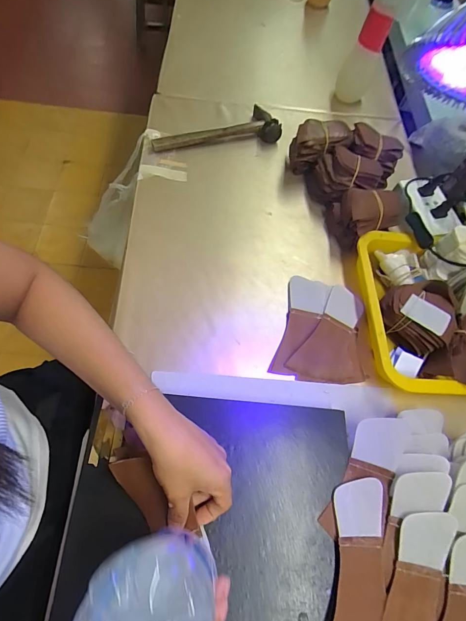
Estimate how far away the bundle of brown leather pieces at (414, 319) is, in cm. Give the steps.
Edges: (424, 280), (424, 358)
Real size across the view ~ 10.8 cm
Size in the image = 358 - 280 = 78 px
Focal length ~ 320 px
Distance = focal length * real size / size in the image = 320 * 10.8 / 78 = 44.3 cm
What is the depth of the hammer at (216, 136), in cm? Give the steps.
Edges: (151, 139), (282, 130)
Real size across the view ~ 25.1 cm
Size in the image = sqrt((282 - 151)**2 + (139 - 130)**2) = 131 px
Distance = focal length * real size / size in the image = 320 * 25.1 / 131 = 61.3 cm
